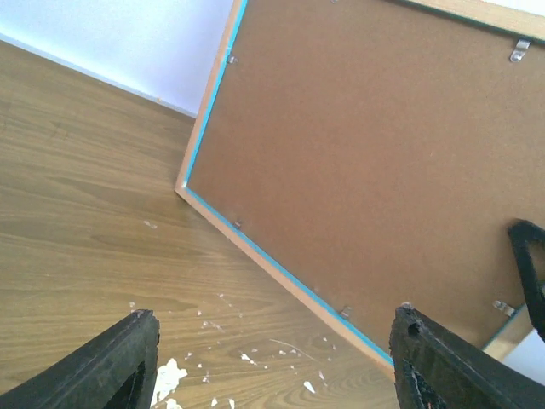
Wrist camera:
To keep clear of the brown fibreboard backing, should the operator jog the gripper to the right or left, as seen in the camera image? left
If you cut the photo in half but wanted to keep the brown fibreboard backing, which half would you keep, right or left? right
